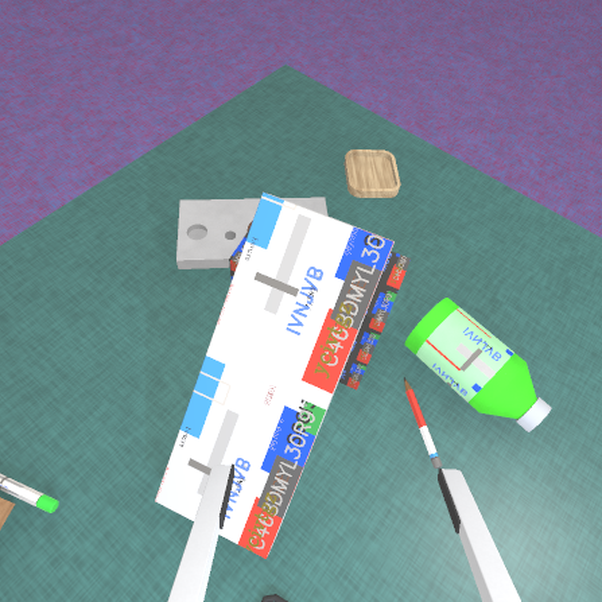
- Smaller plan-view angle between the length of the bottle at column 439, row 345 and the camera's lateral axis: 47 degrees
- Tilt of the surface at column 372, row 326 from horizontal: 89 degrees
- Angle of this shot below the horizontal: 58 degrees
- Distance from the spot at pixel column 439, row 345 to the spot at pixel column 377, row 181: 260 millimeters
